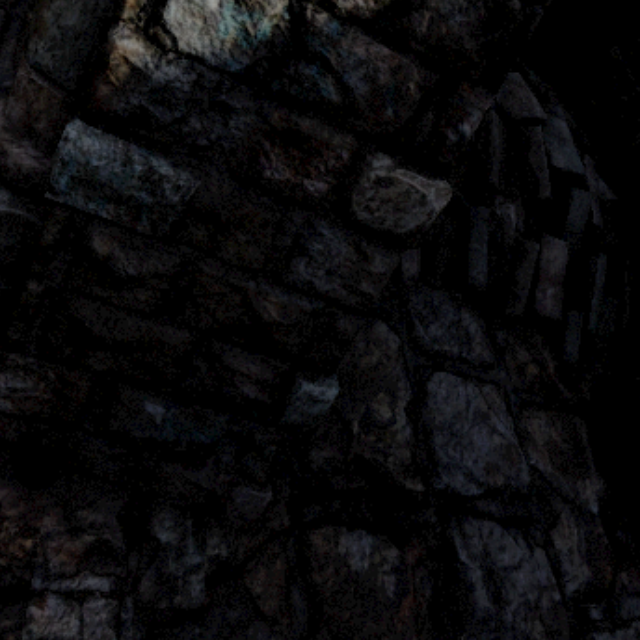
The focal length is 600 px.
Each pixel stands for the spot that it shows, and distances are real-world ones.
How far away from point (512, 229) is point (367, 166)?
3.16m

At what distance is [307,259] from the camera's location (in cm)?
230

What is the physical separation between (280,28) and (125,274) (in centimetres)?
106

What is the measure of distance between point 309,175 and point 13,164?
1.12m

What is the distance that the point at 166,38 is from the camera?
70.7 inches

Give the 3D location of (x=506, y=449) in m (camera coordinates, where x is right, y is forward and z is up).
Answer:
(1.28, 4.33, -0.84)

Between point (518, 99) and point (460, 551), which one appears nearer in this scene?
point (460, 551)

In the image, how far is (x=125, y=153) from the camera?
6.39ft

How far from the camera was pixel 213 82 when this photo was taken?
189cm

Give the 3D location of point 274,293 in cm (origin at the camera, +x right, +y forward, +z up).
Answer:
(-18, 236, 12)

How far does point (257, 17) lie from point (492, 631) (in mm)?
3429

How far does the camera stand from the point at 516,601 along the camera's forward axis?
12.5 feet

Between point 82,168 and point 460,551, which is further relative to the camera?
point 460,551

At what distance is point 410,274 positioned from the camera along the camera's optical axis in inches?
174

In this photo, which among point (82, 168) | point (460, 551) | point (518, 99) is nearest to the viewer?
point (82, 168)

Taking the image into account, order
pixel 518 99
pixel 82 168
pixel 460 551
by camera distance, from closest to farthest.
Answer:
1. pixel 82 168
2. pixel 460 551
3. pixel 518 99

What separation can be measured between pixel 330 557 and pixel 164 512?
0.91 m

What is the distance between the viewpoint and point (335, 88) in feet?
6.44

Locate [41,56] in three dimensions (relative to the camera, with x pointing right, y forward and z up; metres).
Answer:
(-1.06, 2.10, 1.00)

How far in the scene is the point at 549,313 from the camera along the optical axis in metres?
5.11

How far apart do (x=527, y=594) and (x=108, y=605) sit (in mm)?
2513

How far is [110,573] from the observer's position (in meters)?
2.63
